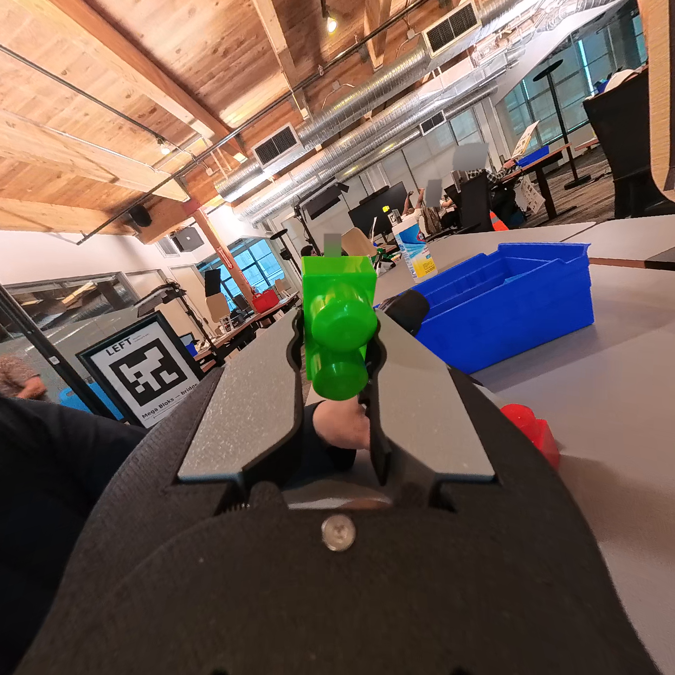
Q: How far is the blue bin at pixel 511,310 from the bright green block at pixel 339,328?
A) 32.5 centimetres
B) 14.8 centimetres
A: A
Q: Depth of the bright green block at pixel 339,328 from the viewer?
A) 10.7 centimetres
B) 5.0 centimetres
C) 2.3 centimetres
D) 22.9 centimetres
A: A
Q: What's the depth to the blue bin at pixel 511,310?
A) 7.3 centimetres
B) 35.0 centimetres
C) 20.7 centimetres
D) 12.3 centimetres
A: B
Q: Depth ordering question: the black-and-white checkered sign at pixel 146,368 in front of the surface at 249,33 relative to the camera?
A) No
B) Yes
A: B
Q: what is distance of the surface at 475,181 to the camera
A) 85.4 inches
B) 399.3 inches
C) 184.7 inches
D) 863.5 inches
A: A
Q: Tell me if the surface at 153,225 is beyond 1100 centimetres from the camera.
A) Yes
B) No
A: B
